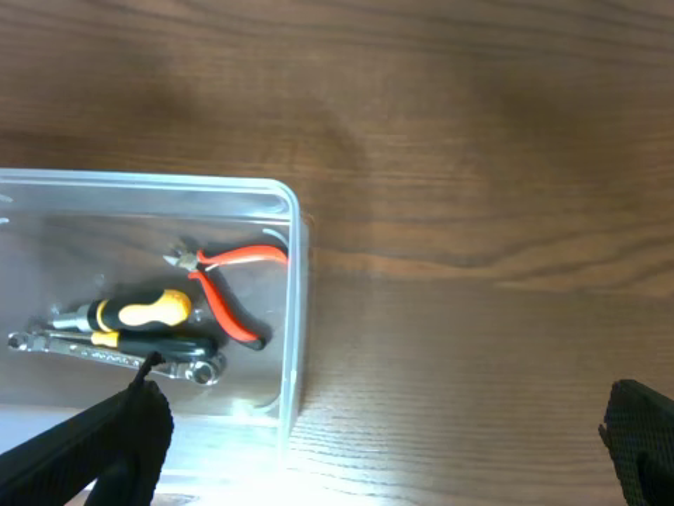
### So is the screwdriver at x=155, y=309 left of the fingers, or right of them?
left

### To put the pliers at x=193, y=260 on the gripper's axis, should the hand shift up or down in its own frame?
down

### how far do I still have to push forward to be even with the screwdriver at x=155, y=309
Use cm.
21.9 centimetres

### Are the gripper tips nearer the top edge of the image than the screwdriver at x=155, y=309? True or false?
false

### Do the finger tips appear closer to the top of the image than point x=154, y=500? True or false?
true

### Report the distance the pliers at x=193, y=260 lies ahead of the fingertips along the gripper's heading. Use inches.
10.1 inches

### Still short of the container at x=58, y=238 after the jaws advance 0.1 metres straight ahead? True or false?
true

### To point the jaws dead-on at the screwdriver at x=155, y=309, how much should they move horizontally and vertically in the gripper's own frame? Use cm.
17.3 centimetres left; 11.1 centimetres down

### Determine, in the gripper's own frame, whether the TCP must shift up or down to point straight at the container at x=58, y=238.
down

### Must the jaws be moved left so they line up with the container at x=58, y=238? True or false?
true

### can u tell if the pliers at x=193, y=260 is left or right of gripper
left

